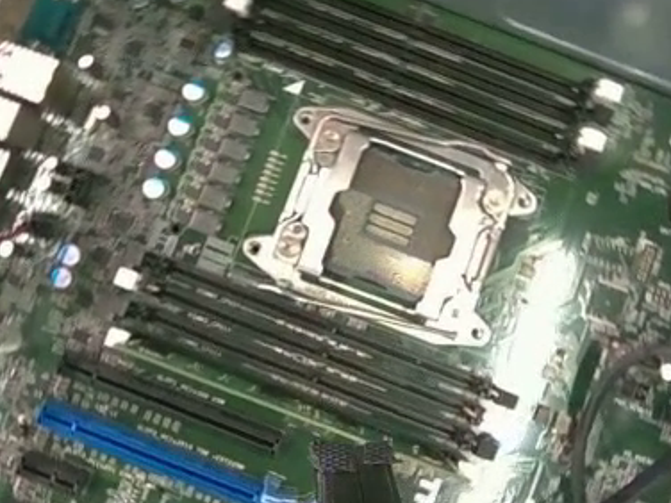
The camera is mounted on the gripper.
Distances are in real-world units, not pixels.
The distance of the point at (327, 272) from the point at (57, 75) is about 127 mm.
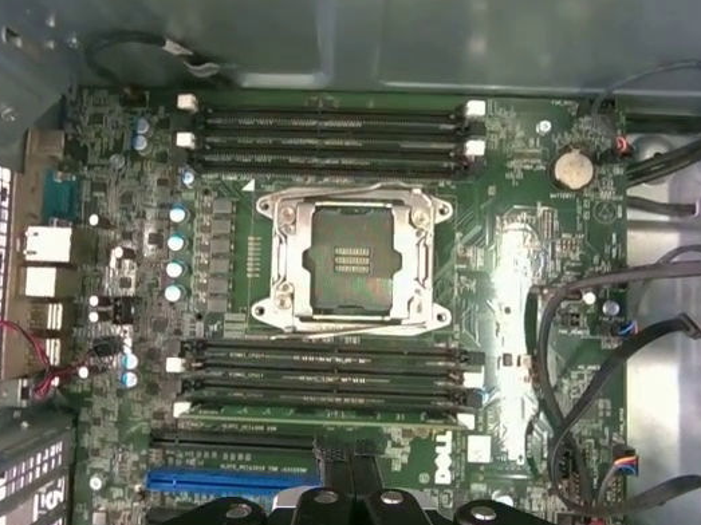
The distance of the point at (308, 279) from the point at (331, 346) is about 37 mm.
